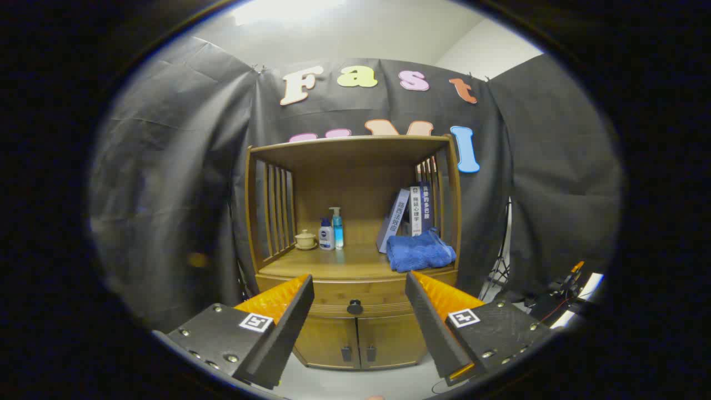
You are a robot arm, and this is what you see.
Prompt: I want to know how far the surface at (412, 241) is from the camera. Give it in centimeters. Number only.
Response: 49.9

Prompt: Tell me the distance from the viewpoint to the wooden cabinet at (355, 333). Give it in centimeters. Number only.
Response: 39.5

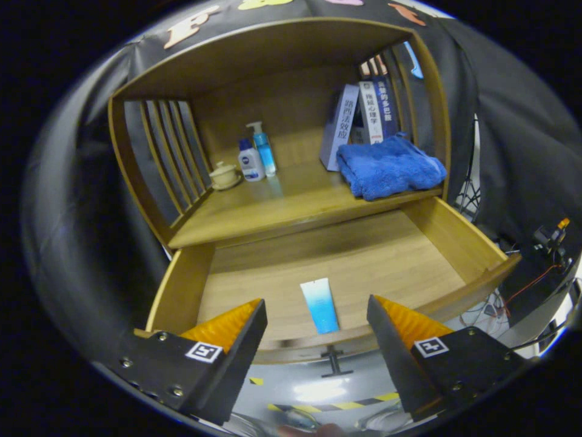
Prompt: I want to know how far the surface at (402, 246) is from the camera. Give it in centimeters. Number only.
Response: 34.7

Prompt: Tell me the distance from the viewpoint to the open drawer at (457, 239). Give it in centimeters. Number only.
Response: 24.3

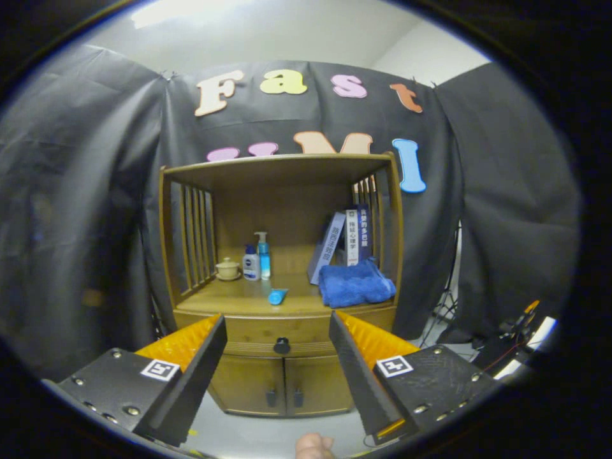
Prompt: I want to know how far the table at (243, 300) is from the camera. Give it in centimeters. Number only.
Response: 49.3

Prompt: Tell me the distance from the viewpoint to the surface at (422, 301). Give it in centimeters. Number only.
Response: 98.2

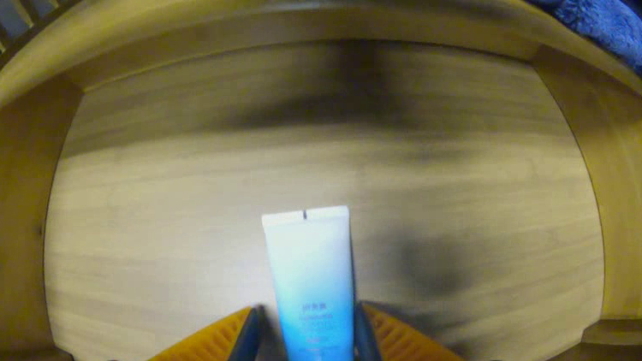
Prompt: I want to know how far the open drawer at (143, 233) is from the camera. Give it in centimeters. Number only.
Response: 16.9

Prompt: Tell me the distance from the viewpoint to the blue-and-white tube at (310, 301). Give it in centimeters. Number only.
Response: 11.9

